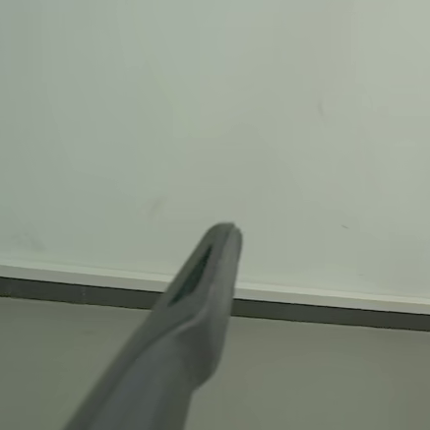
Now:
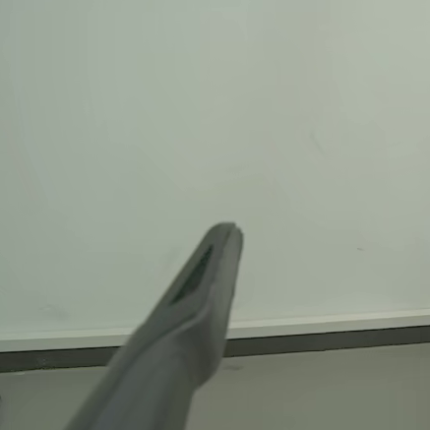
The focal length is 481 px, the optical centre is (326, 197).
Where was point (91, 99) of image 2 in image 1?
[101, 32]
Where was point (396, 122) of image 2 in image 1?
[405, 107]
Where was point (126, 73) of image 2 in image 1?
[142, 10]
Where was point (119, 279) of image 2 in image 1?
[102, 220]
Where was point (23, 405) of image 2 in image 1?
out of view
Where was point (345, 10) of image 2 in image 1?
out of view
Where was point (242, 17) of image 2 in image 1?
out of view
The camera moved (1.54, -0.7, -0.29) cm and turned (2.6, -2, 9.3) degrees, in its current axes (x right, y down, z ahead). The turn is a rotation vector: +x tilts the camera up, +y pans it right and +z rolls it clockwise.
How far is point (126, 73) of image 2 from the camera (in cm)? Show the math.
Match in image 1: (142, 10)
Lens distortion: small
With the camera's turn undone = (142, 10) rotated by (-2.6, 2, -9.3) degrees = (138, 67)
Disparity in x = 138 - 126 = 12 px
Pixels from centre = 138 - 326 = -188 px
Depth = (focal length * move right - pixels from centre * move ahead) / disparity = (481 * 1.54 - (-188) * (-0.29)) / 12 = (740.74 - 54.52) / 12 = 686.22 / 12 = 57.2 cm
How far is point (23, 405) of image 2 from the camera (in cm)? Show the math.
Match in image 1: out of view, so can't triangulate
Depth by eye ~ 68.3 cm
